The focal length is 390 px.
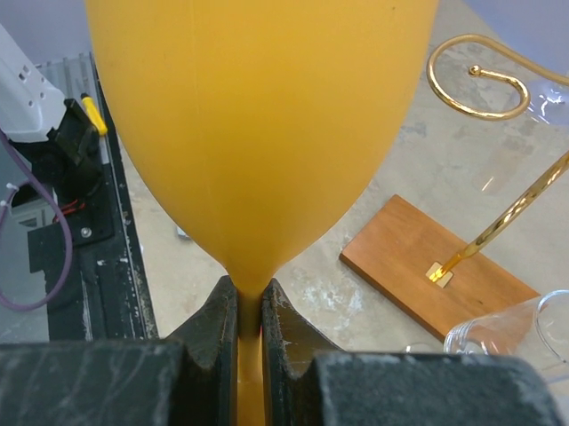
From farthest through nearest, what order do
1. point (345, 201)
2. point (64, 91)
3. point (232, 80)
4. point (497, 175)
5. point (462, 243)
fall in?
point (64, 91) → point (497, 175) → point (462, 243) → point (345, 201) → point (232, 80)

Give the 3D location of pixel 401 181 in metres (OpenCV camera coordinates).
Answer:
(0.168, -0.046, 0.572)

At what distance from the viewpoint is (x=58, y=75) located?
0.660m

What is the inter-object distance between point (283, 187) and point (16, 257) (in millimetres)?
556

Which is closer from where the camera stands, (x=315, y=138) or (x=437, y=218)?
(x=315, y=138)

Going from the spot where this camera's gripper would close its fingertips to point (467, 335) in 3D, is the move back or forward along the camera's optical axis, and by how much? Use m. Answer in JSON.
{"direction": "forward", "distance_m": 0.186}

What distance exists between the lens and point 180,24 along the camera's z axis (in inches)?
2.47

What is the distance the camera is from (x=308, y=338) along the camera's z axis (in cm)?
8.5

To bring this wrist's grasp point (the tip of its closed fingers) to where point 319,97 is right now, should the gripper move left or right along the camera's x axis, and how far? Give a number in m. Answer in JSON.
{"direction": "right", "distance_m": 0.019}

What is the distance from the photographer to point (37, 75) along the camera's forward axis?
15.37 inches

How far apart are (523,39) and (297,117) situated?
2.700ft

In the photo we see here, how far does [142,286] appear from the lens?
48.5 centimetres

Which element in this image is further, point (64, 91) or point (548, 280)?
point (64, 91)

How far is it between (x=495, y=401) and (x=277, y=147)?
2.10 inches

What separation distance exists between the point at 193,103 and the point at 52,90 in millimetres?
436

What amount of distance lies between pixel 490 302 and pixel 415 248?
0.336 ft

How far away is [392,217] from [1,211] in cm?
54.9

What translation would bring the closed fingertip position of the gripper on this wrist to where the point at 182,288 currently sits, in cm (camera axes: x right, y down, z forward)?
(-11.7, 6.9, 33.5)

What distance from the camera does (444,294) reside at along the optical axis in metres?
0.470

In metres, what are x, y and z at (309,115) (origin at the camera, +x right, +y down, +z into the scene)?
(0.004, -0.018, 0.071)

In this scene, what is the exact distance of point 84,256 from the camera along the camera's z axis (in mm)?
500

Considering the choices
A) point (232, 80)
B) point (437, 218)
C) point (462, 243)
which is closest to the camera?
point (232, 80)

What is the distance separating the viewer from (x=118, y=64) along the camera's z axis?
74 mm

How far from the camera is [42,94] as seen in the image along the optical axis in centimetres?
39.9

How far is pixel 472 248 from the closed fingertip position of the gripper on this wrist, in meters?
0.285

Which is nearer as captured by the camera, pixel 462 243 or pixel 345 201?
pixel 345 201

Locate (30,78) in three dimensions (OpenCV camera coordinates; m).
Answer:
(-0.264, -0.140, 0.381)
